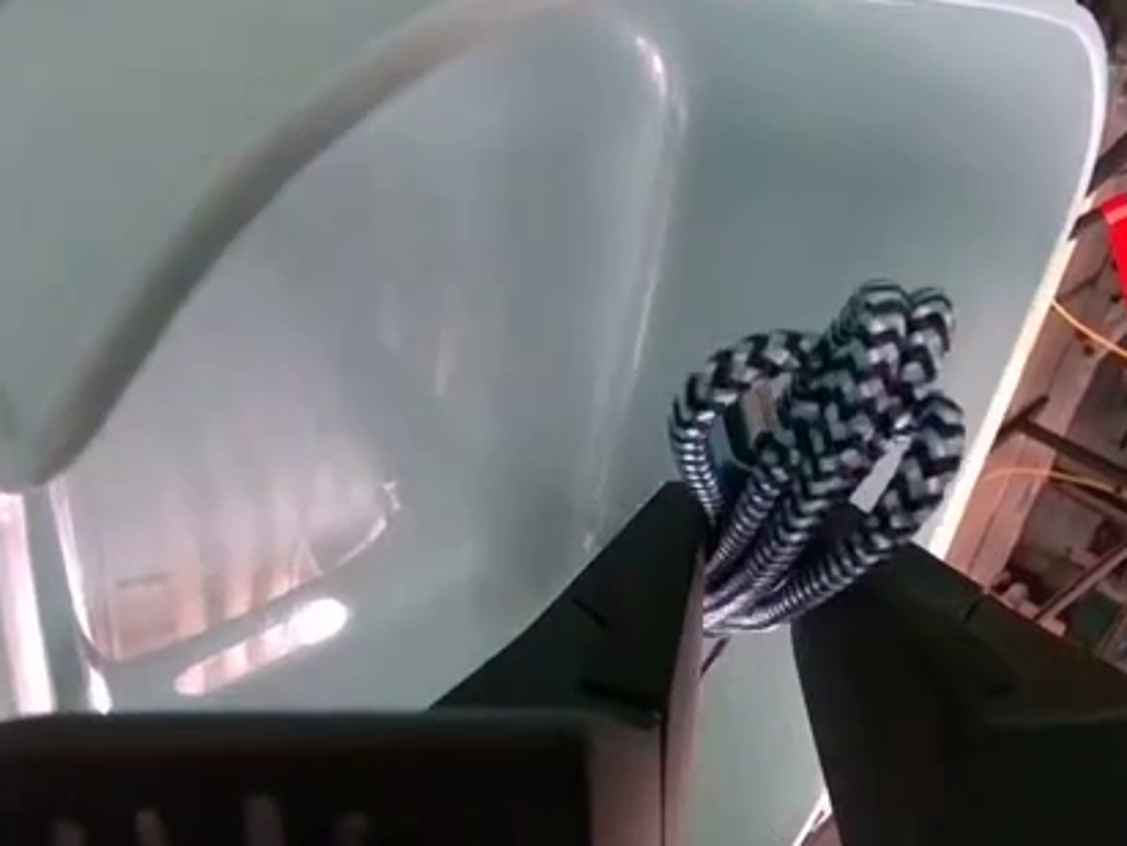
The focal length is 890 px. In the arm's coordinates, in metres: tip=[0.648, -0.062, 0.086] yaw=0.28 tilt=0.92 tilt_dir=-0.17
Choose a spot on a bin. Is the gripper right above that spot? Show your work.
Bin: at (439, 277)
Where the gripper would land: (419, 308)
Gap right in the picture ≈ 0.005 m
Gap up in the picture ≈ 0.004 m
Picture right, in the arm's axes = (cos(yaw), sin(yaw)) = (cos(0.28), sin(0.28)) = (0.961, 0.276)
Picture up, in the arm's axes = (-sin(yaw), cos(yaw)) = (-0.276, 0.961)
Move = gap right × picture right + gap up × picture up = 0.005 × (0.961, 0.276) + 0.004 × (-0.276, 0.961) = (0.004, 0.005) m
New position = tip + move = (0.648, -0.062) + (0.004, 0.005) = (0.652, -0.057) m
Distance to move = √(0.004² + 0.005²) = 0.006 m
Lined up (within 0.02 m)? 0.006 < 0.02, so yes
